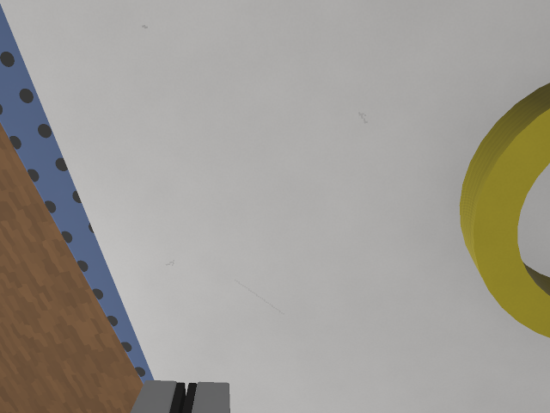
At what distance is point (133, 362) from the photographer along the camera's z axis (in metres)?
0.271

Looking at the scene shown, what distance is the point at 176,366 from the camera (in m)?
0.266

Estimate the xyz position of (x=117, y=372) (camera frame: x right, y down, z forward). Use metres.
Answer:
(-0.412, 0.432, 1.365)

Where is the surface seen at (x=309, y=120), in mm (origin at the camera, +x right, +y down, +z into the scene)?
(14, -35, 213)

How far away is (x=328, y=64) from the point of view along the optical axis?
20.4 cm

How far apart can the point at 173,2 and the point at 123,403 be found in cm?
139.4

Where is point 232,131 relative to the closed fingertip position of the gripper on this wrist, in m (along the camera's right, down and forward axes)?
(0.002, -0.074, 0.101)

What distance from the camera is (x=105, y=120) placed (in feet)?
0.730

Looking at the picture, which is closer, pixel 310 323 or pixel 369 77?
pixel 369 77

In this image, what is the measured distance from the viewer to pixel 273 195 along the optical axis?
0.743 feet

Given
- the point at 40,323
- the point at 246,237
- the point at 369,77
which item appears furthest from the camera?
the point at 40,323

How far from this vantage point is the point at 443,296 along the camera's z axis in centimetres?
23.5

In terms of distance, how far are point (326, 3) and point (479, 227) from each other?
10.2 centimetres

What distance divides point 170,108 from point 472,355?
0.581 feet

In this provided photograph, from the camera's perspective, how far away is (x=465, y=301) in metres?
0.235

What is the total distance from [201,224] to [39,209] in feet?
3.627

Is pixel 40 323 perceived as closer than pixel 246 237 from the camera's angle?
No

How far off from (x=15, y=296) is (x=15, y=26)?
1266mm

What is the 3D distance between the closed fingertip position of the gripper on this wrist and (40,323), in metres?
1.372

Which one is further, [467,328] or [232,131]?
[467,328]

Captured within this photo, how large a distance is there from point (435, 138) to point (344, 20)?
59 mm

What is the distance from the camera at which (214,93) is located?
0.699 feet

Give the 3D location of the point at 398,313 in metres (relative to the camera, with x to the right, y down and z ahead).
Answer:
(0.057, 0.049, 0.241)

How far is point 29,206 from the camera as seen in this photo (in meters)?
1.214

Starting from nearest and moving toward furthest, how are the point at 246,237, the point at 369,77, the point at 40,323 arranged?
the point at 369,77
the point at 246,237
the point at 40,323

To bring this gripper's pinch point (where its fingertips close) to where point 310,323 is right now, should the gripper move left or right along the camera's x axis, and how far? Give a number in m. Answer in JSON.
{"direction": "right", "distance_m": 0.036}

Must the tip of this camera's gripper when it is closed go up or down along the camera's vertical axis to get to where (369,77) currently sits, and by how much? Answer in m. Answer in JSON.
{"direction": "up", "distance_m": 0.093}
